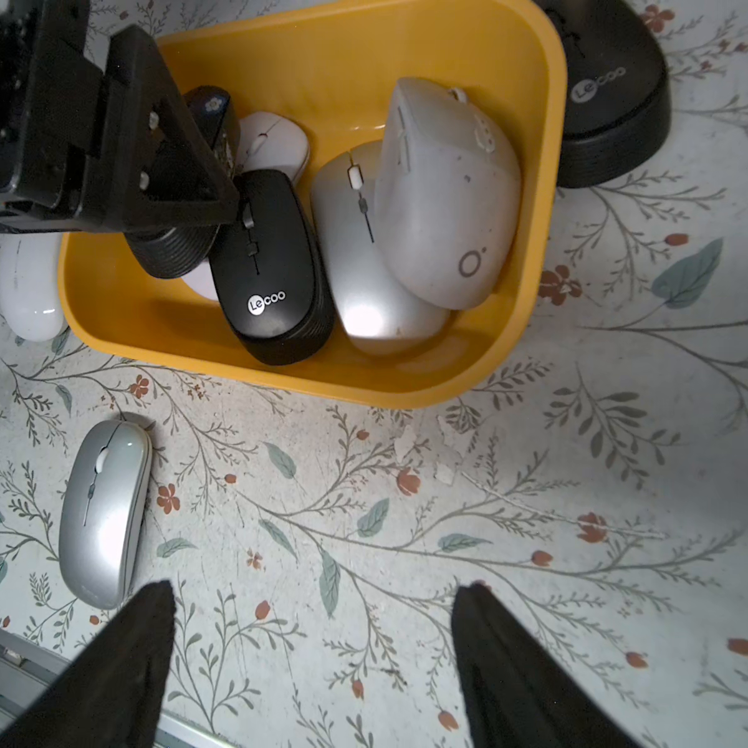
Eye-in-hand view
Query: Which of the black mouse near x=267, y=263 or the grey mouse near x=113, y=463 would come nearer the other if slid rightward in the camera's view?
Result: The grey mouse.
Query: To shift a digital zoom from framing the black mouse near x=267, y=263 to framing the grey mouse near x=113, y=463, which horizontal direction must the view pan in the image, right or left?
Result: Left.
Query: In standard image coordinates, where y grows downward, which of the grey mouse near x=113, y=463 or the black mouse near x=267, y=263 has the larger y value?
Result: The grey mouse.
